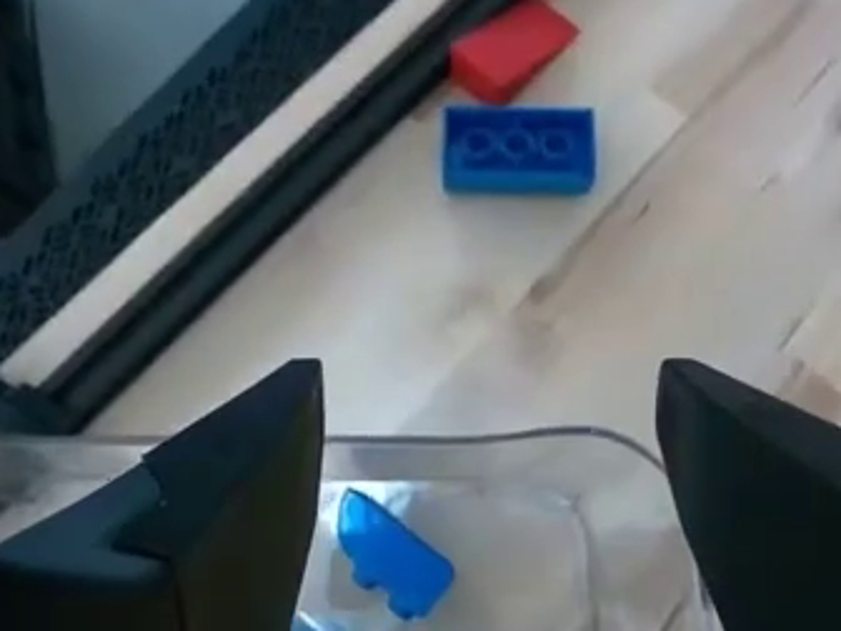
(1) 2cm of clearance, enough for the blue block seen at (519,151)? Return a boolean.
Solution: false
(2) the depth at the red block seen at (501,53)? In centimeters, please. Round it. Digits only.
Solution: 36
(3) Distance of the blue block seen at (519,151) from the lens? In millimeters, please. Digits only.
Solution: 351
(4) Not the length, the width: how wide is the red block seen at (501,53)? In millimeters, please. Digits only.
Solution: 32
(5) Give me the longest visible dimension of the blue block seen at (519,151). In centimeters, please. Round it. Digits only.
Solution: 6
